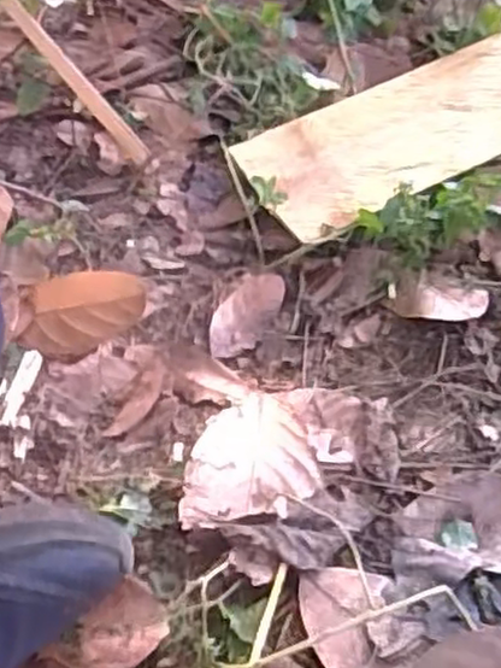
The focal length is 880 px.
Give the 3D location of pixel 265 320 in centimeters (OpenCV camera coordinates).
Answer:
(1.0, -1.0, 61.9)

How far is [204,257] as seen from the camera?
66.2 cm

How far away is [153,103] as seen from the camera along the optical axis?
0.74 m

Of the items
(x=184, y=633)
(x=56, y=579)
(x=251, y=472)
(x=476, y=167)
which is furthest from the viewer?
(x=476, y=167)

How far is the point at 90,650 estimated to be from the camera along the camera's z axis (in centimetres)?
47.8

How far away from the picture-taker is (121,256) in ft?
2.15

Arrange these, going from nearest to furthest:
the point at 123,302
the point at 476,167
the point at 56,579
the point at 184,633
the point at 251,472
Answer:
the point at 56,579 < the point at 184,633 < the point at 251,472 < the point at 123,302 < the point at 476,167

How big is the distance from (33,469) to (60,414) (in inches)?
1.62

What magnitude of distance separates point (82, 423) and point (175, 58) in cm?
35.7

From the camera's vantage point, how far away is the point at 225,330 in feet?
2.02

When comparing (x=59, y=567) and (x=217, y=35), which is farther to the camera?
(x=217, y=35)

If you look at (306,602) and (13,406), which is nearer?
(306,602)

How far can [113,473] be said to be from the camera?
0.55 m

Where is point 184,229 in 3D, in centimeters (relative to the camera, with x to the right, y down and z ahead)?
(-5.1, -8.0, 67.2)

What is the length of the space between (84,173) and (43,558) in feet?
1.22

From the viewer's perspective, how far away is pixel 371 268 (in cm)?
63.4

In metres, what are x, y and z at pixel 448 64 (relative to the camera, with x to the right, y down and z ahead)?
(0.165, -0.225, 0.728)

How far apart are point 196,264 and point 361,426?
18.5cm

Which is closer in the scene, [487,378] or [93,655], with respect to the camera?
[93,655]

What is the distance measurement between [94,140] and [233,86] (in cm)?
12.5

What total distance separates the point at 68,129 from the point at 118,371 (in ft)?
0.81

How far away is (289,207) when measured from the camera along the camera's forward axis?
649 mm

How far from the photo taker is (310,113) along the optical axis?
0.70m
